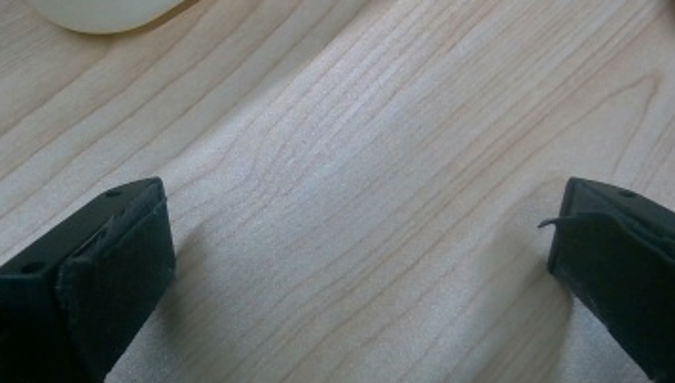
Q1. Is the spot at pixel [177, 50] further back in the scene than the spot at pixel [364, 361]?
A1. yes

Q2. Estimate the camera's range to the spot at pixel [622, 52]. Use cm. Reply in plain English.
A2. It's roughly 12.6 centimetres from the lens.

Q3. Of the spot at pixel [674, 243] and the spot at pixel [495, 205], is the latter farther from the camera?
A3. yes

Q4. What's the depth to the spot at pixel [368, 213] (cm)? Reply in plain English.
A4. Close to 10.3 centimetres.

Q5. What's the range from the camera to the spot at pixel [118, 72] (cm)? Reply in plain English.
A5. Somewhere near 12.0 centimetres.

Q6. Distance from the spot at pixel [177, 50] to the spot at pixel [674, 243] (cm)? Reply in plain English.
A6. 12.7 centimetres or so.

